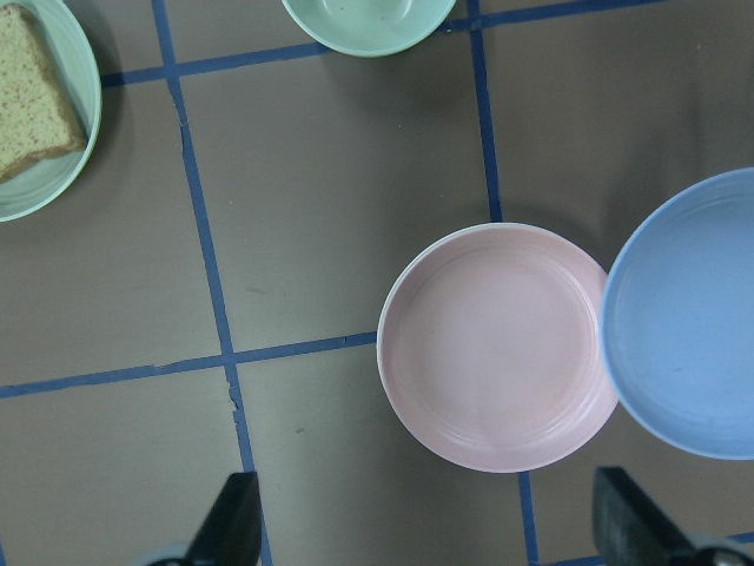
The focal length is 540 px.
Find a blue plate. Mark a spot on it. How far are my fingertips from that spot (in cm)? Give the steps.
Where the fingertips would meet: pixel (422, 480), depth: about 16.0 cm
Blue plate: pixel (676, 324), depth: about 43.0 cm
Ahead = object depth - fingertip depth = 43.0 - 16.0 = 27.0 cm
Right of the fingertips: about 22.1 cm
Down from the fingertips: about -2.5 cm
Straight-line distance = sqrt(ahead^2 + right^2 + down^2) = sqrt(27.0^2 + 22.1^2 + (-2.5)^2) = 35.0 cm
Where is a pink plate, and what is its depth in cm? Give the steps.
Position in the image: (496, 380)
Edge pixels: (483, 226), (504, 471)
Apparent size = sqrt((504 - 483)^2 + (471 - 226)^2) = 246 px
Physical size: about 20.8 cm
Distance = focal length * physical size / apparent size = 540 * 20.8 / 246 = 45.7 cm
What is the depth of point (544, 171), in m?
0.453
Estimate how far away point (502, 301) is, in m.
0.463
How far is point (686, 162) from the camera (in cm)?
45.3
